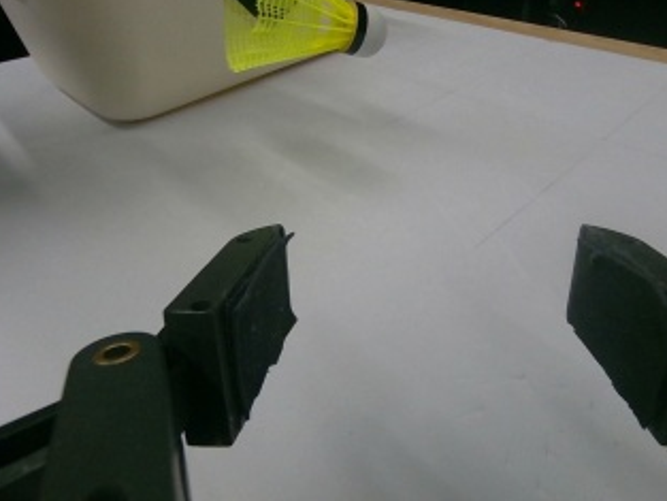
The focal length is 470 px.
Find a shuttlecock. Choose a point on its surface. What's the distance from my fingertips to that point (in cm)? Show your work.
Where the fingertips would meet: at (429, 272), depth ~ 11.2 cm
Shuttlecock: at (286, 24), depth ~ 22.8 cm
Ahead = object depth - fingertip depth = 22.8 - 11.2 = 11.6 cm
Right of the fingertips ~ -6.1 cm
Down from the fingertips ~ -11.5 cm
Total distance = sqrt(ahead**2 + right**2 + down**2) = sqrt(11.6**2 + (-6.1)**2 + (-11.5)**2) = 17.4 cm
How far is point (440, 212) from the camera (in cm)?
23.4
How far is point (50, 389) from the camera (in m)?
0.164
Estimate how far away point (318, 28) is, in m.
0.230
